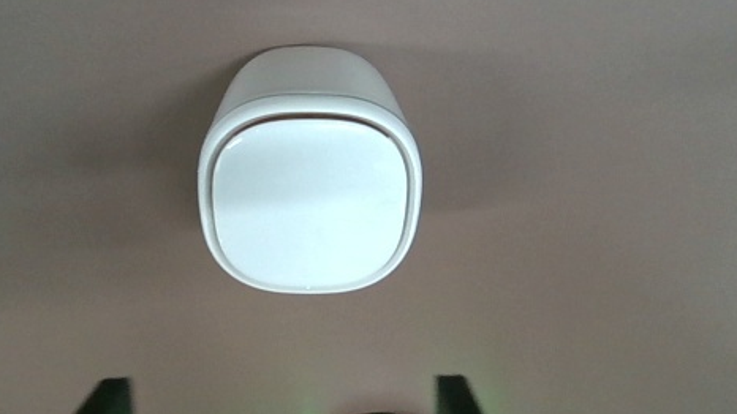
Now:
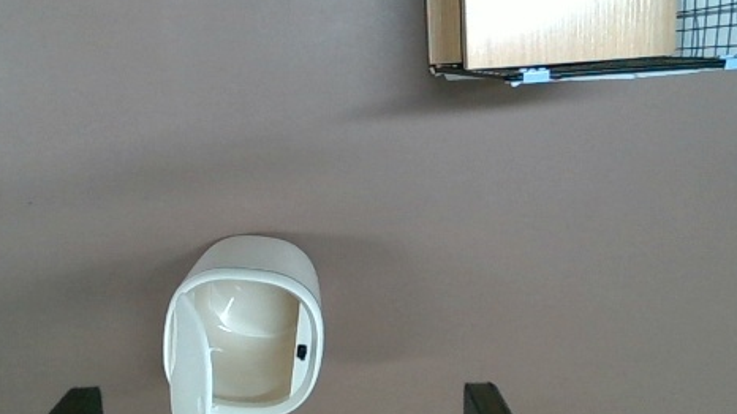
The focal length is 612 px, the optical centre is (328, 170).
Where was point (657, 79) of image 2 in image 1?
out of view
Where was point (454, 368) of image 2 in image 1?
[555, 216]
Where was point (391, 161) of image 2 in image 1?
out of view
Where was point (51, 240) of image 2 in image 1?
[29, 51]
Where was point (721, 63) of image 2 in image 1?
out of view
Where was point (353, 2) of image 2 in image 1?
out of view
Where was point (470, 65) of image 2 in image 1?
out of view
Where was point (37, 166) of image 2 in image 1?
out of view
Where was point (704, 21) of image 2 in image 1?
out of view
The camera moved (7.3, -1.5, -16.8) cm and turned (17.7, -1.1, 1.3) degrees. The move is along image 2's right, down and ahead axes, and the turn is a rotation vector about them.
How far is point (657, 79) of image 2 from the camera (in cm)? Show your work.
In image 1: out of view, so can't triangulate
Depth by eye ≈ 60.8 cm
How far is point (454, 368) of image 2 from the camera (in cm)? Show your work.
In image 1: (555, 216)
Lens distortion: small
With the camera's turn undone = (555, 216) rotated by (-17.7, 1.1, -1.3) degrees = (589, 412)
Parallax in x = 589 - 454 = 135 px
Pixels from centre = 589 - 328 = 261 px
Depth = (focal length · move right - pixels from centre · move ahead) / parallax = (612 · 7.3 - 261 · (-16.8)) / 135 = (4467.6 - (-4384.8)) / 135 = 8852.4 / 135 = 65.6 cm
